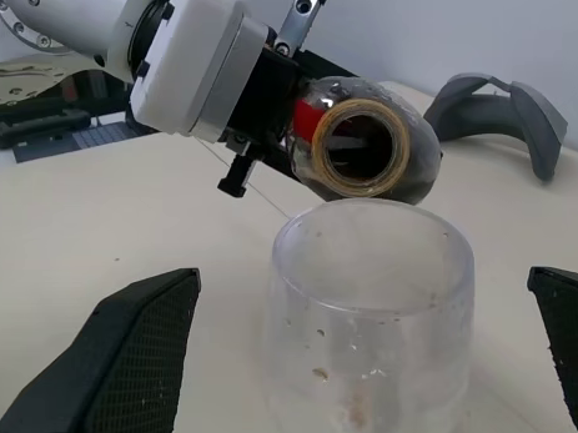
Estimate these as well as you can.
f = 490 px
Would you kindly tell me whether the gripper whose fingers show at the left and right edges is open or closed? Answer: It is open
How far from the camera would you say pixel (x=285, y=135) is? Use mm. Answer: 203 mm
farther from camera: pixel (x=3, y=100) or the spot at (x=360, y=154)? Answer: Pixel (x=3, y=100)
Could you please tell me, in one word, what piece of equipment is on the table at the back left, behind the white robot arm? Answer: Keyboard
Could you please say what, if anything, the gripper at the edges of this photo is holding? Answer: Nothing yet
